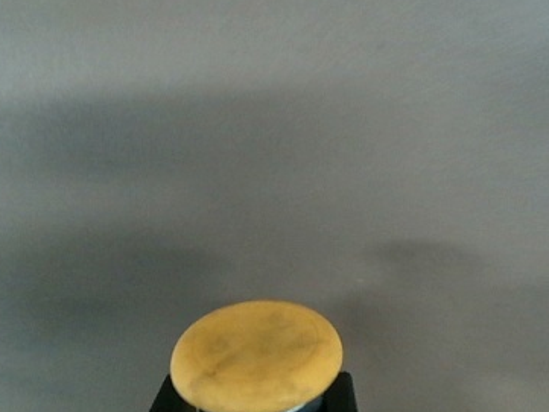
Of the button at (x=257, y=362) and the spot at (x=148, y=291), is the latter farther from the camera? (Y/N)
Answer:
Y
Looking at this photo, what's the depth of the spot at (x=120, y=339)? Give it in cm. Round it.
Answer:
Its depth is about 24 cm.
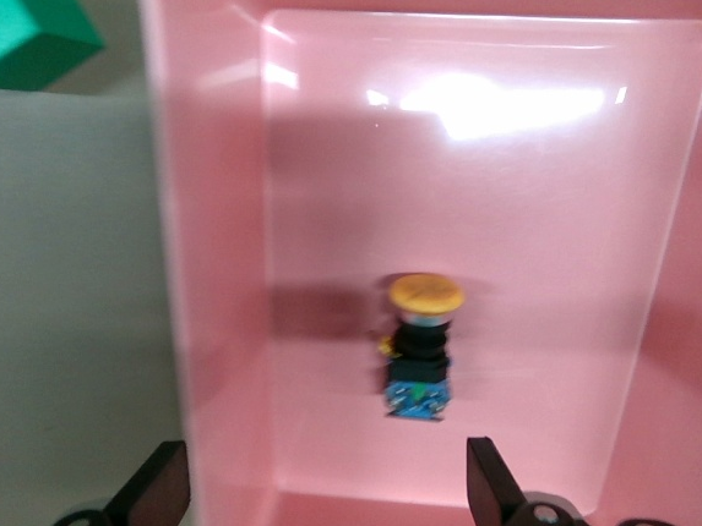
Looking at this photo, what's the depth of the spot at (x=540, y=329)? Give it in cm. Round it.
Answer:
Its depth is about 27 cm.
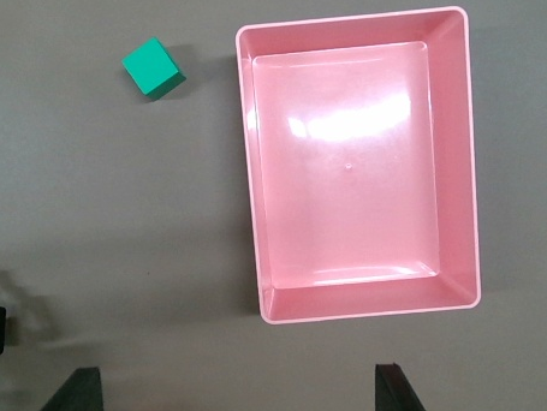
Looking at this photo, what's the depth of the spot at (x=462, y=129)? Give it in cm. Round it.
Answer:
Its depth is about 50 cm.
